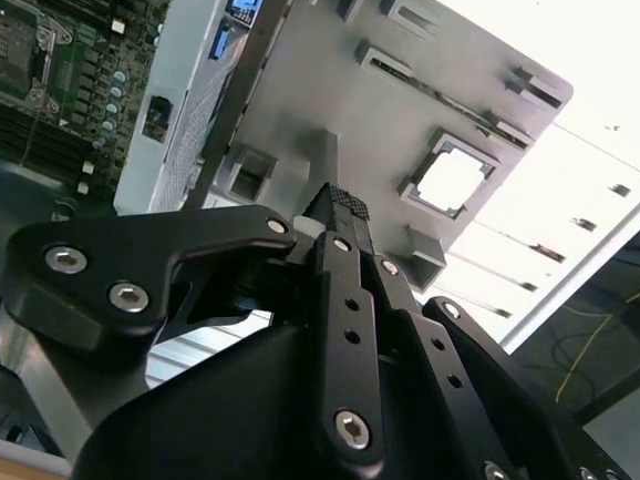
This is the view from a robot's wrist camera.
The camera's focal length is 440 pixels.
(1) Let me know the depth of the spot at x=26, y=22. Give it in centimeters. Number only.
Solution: 29.8
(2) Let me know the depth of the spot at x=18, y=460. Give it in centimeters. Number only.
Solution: 97.9
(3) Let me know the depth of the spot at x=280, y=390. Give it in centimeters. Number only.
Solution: 7.6
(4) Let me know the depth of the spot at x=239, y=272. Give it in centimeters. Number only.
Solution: 10.7
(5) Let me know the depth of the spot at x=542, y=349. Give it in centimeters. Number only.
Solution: 161.3
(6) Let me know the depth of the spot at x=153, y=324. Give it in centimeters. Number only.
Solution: 7.0
